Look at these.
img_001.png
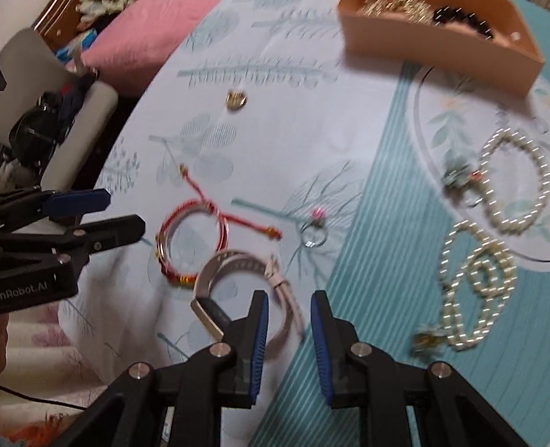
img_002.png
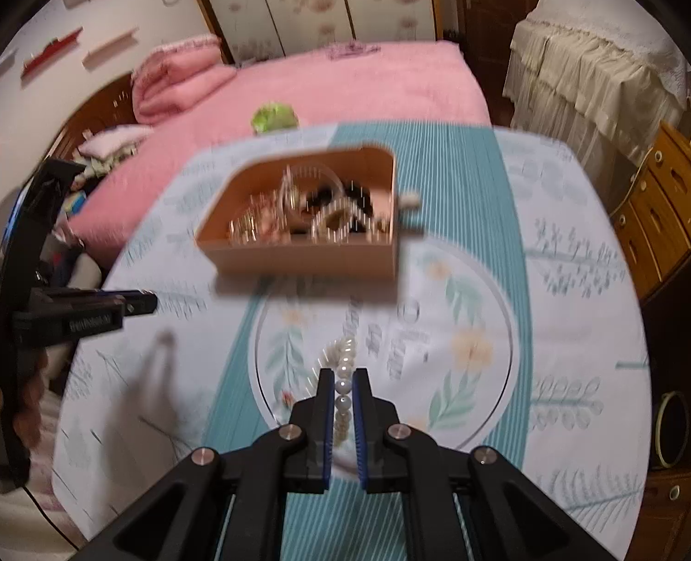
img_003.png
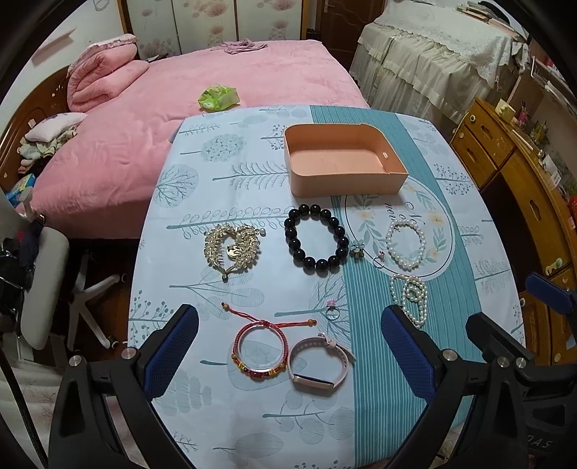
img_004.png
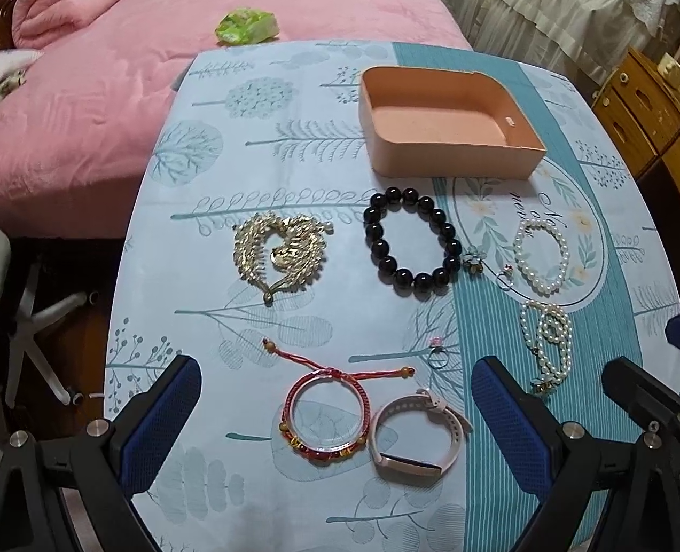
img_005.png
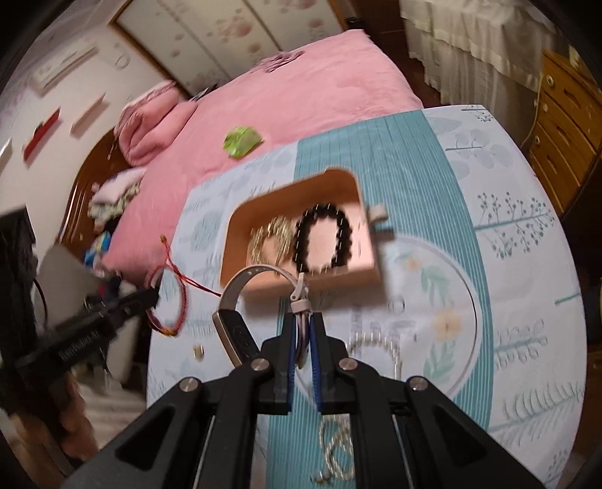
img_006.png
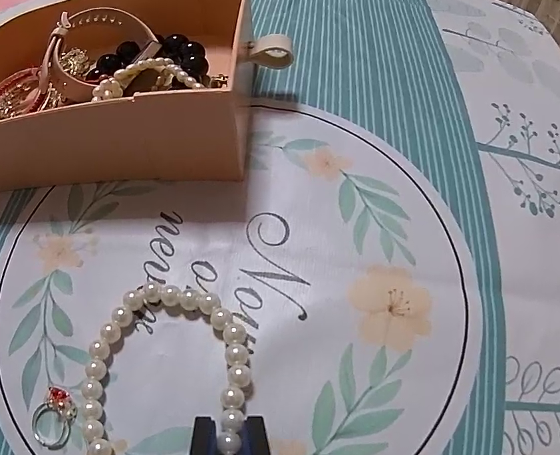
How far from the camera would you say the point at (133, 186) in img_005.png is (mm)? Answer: 1265
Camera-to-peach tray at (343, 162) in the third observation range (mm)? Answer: 356
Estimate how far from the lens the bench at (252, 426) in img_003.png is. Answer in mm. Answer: 183
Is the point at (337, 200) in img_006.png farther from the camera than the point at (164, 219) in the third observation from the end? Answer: No
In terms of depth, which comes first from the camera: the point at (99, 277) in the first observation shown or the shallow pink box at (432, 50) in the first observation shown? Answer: shallow pink box at (432, 50) in the first observation shown
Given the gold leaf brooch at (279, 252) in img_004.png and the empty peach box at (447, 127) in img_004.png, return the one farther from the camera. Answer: empty peach box
